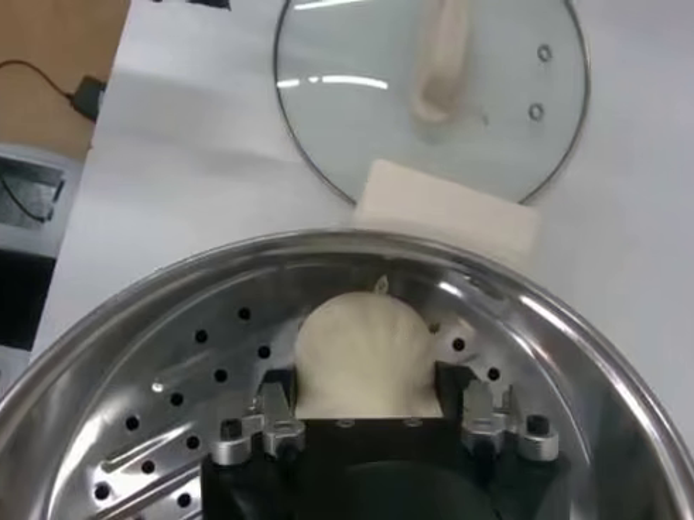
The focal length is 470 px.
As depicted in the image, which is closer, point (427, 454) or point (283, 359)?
point (427, 454)

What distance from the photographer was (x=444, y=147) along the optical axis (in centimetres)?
40.8

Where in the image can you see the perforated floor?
(174,396)

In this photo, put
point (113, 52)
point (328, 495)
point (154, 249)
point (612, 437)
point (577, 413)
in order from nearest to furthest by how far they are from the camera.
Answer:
point (328, 495), point (612, 437), point (577, 413), point (154, 249), point (113, 52)

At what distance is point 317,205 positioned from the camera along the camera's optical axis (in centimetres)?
39.9

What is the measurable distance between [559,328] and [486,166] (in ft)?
0.771

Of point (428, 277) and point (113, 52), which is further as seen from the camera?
point (113, 52)

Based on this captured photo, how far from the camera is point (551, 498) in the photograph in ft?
0.432

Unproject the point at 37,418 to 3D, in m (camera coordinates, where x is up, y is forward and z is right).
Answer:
(-0.064, 0.185, -0.125)

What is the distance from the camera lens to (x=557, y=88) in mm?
416

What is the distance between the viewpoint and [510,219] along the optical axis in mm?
207

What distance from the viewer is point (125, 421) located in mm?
225

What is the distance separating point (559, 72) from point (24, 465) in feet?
1.542

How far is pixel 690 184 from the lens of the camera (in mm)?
420

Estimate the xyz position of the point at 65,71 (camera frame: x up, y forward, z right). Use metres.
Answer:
(0.455, 1.122, -0.680)

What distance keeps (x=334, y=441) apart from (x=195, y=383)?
0.128 metres

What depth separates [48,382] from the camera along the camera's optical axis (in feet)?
0.650

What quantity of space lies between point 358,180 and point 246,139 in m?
0.104
